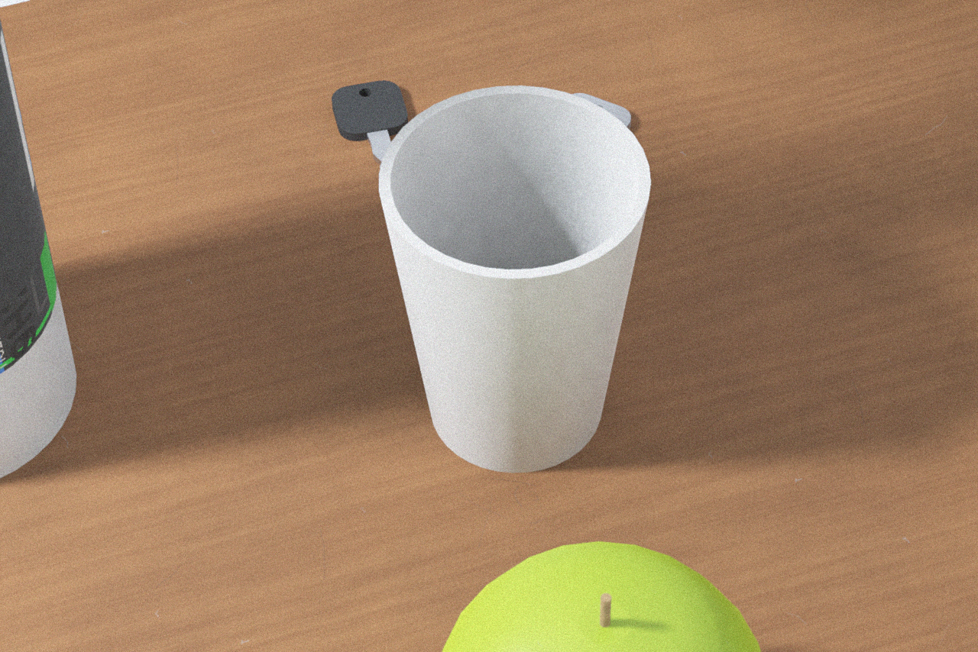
The key @ 370,114 appears at a camera distance of 77.9 centimetres.
The cup @ 515,211 sits 68.2 centimetres from the camera.
The surface at 128,54 sits deeper in the scene than the surface at 454,266, by 19.2 centimetres.
In this image, the depth of the surface at 548,182 is roughly 67.3 centimetres.
